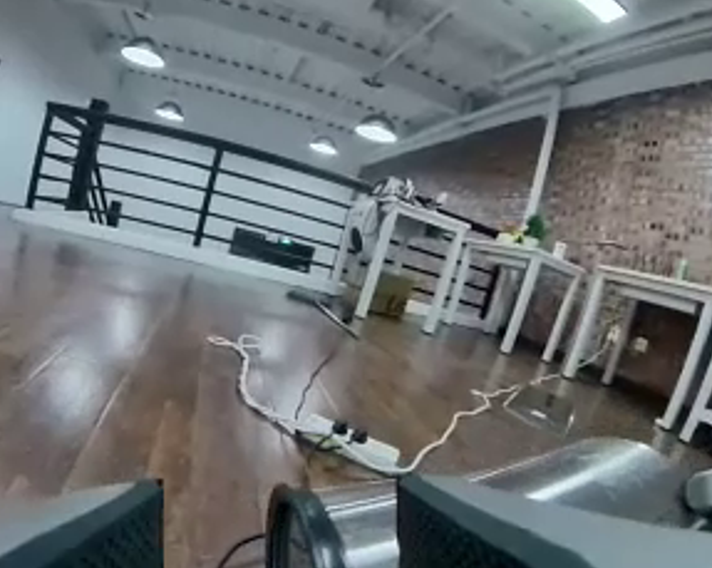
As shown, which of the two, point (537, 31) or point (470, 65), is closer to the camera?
point (537, 31)

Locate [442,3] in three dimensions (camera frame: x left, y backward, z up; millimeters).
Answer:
(-838, -2891, 2423)

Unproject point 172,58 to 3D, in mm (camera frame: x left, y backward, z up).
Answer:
(2967, -5361, 3941)

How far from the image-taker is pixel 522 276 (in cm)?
370.0

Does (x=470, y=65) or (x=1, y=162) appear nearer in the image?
(x=1, y=162)

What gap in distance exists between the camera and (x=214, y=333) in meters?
1.145

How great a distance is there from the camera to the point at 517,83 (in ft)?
12.704

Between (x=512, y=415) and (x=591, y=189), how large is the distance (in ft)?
9.189

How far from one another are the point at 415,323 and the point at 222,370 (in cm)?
200.7

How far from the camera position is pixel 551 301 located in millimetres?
3398

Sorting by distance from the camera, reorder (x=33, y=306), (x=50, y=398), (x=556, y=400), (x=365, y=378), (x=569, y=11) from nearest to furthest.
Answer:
(x=50, y=398), (x=33, y=306), (x=365, y=378), (x=556, y=400), (x=569, y=11)

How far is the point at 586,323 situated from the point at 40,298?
2.907 metres

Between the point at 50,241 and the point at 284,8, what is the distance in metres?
3.925

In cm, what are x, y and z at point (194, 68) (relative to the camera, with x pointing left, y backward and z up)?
(261.8, -554.3, 377.4)

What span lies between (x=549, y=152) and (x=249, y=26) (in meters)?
3.757

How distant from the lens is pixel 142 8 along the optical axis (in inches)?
136.46

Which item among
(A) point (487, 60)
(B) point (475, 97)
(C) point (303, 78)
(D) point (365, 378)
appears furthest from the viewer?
(C) point (303, 78)

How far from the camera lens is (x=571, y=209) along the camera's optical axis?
10.941 feet

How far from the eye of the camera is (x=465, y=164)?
503.3cm

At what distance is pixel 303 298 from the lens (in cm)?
234.9

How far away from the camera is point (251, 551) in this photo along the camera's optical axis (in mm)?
372

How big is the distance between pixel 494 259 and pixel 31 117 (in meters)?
5.545

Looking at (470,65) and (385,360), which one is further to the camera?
(470,65)
